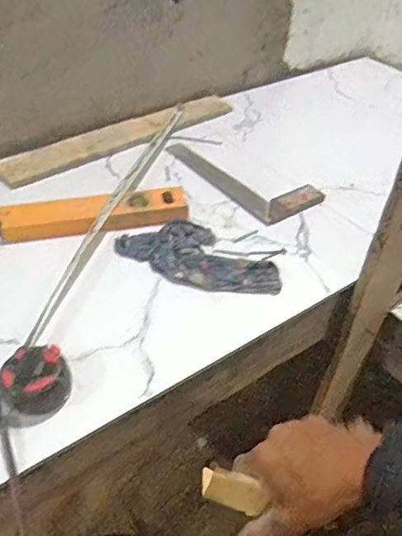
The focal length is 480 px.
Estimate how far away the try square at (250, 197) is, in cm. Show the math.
Endpoints: (166, 149), (324, 200)
Actual size ≈ 29.5 cm
Size in the image = sqrt((324 - 166)^2 + (200 - 149)^2) = 166 px
Depth = focal length * actual size / size in the image = 480 * 29.5 / 166 = 85.3 cm
